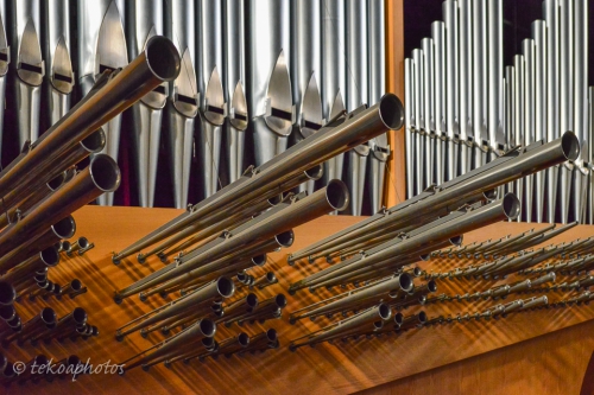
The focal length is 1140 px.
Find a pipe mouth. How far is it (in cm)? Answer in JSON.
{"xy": [163, 58], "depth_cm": 350.9}
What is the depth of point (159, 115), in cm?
486.9
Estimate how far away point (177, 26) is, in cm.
504.0
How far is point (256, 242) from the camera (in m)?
4.146
